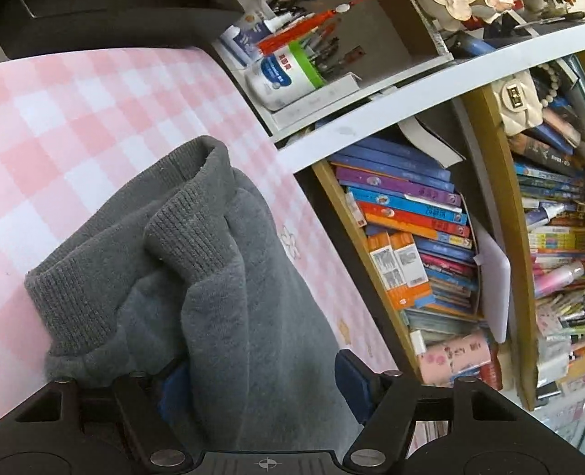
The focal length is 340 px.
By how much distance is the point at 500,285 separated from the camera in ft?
1.76

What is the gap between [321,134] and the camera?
0.46 meters

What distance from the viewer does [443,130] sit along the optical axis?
61.0cm

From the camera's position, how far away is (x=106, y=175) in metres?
0.17

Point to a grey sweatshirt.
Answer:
(249, 280)

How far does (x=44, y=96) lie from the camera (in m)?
0.14

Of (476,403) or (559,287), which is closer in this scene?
(476,403)

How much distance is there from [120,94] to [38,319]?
6.69 inches

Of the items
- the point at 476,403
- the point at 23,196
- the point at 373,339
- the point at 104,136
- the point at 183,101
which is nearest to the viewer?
the point at 476,403

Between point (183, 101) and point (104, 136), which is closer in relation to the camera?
point (104, 136)

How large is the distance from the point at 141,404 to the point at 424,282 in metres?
0.60

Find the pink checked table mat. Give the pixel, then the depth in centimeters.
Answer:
(39,111), 13.3 centimeters

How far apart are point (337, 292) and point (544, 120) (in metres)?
0.48

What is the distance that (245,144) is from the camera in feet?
1.24

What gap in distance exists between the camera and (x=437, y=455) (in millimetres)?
54

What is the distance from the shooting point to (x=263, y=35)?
0.52m

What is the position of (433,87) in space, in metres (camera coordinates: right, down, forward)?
(0.195, -0.210, 0.411)

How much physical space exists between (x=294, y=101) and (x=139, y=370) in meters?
0.50

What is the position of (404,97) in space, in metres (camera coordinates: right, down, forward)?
(0.154, -0.194, 0.424)
